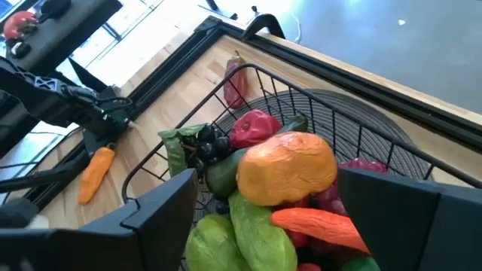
The gripper lines up with the carrot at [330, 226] by moving to the right.
The way the orange toy fruit at [287, 166] must go, vertically in the frame, to land at the carrot is down.
Relative to the orange toy fruit at [287, 166], the gripper is on the left.
